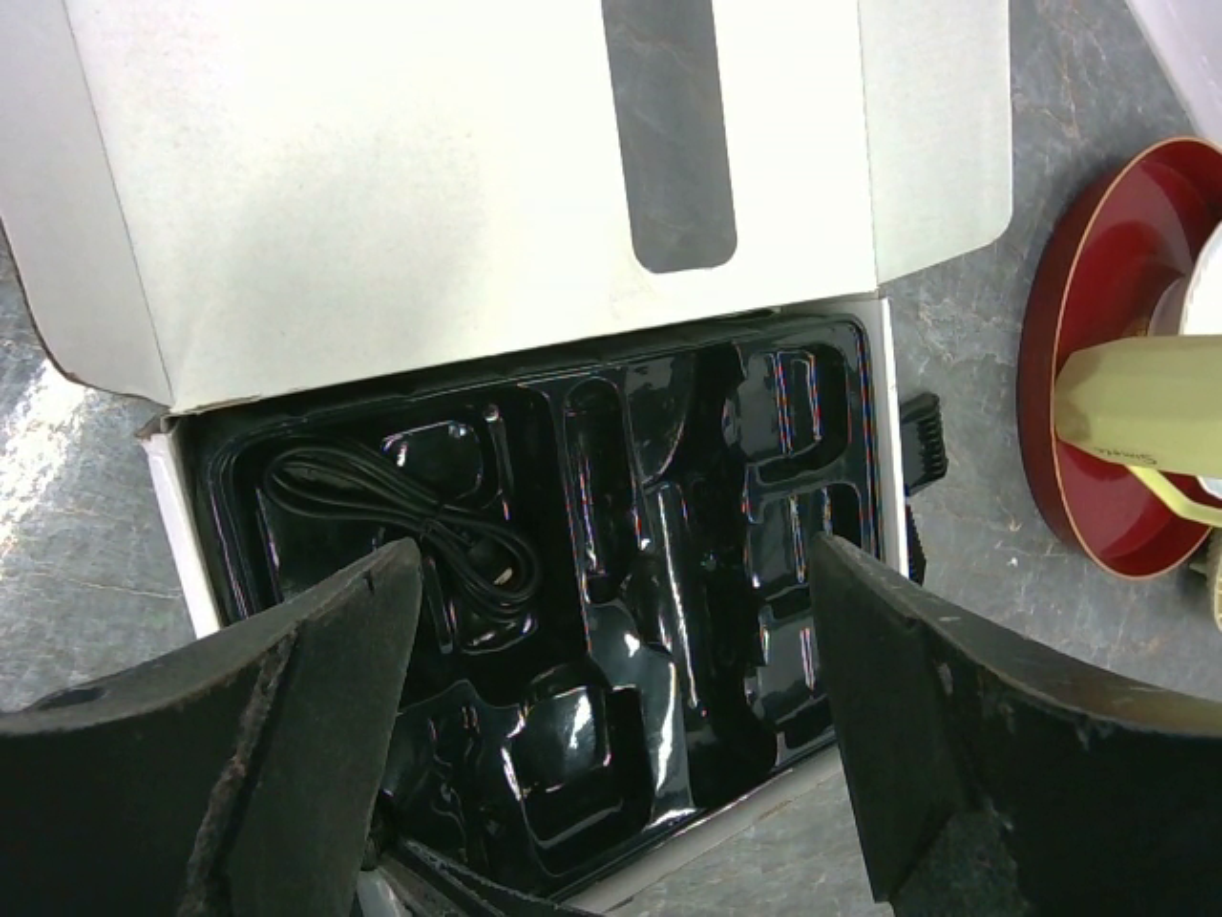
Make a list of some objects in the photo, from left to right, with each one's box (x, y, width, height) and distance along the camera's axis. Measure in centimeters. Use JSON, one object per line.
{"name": "white cardboard box", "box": [0, 0, 1010, 636], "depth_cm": 18.5}
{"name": "black plastic tray", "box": [187, 315, 693, 579], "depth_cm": 29.4}
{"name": "black cable", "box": [263, 439, 279, 184], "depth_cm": 27.0}
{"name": "red bowl", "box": [1018, 138, 204, 441], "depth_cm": 51.1}
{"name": "yellow container", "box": [1054, 336, 168, 191], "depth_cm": 41.8}

